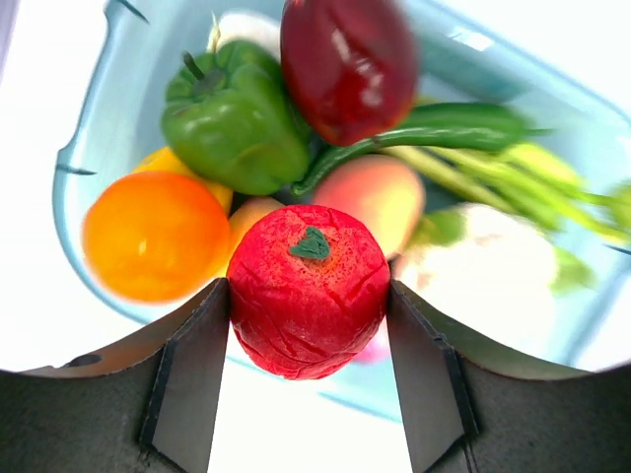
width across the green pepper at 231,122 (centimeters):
7.3
